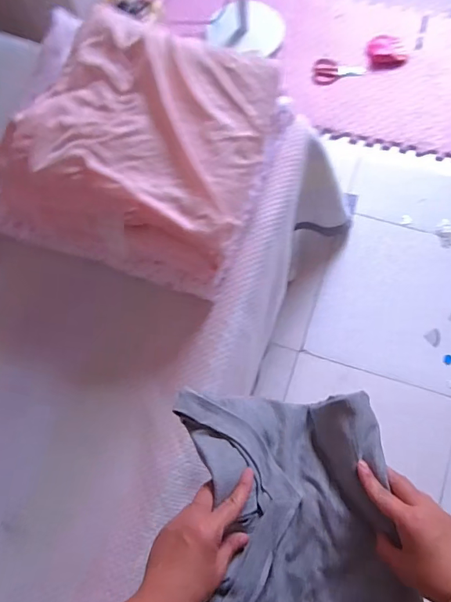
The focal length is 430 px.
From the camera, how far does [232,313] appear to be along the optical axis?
0.900 meters

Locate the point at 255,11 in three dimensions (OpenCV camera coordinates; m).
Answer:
(0.129, -1.120, 1.853)

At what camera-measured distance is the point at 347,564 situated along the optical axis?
1.462 ft

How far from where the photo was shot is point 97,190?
824mm

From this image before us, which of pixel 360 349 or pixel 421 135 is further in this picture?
pixel 421 135

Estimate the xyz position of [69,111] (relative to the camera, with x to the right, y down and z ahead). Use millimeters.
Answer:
(-274, -332, 857)

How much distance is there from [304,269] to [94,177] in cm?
75.6

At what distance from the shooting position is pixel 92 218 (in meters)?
0.866

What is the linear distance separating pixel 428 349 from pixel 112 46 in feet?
3.672

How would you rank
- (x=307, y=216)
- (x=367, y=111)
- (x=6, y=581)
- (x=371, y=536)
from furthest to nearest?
1. (x=367, y=111)
2. (x=307, y=216)
3. (x=6, y=581)
4. (x=371, y=536)

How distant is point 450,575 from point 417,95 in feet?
5.709

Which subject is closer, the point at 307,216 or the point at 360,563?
the point at 360,563

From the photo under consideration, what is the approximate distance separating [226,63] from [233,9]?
1108 millimetres

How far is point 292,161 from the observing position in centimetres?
105.9

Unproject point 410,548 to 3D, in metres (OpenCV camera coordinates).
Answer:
(0.183, 0.245, 0.387)

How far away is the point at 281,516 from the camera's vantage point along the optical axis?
18.57 inches

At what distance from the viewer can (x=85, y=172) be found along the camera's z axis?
2.668 ft

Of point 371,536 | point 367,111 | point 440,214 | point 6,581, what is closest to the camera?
point 371,536

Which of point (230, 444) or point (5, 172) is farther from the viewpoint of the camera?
point (5, 172)

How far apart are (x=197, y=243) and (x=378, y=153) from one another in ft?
3.665

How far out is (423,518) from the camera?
1.284ft

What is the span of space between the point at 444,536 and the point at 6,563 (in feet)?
2.706

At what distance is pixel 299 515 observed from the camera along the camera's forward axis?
0.476 meters
